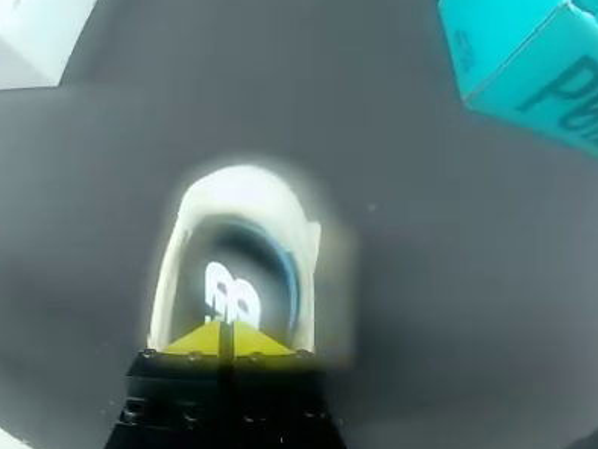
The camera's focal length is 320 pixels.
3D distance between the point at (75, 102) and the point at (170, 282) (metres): 0.22
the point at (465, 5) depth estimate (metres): 0.21
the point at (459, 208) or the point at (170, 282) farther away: point at (459, 208)
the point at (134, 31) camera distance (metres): 0.24
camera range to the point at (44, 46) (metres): 0.19
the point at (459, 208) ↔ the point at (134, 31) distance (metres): 0.33
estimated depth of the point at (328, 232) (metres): 0.23
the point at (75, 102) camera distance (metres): 0.22
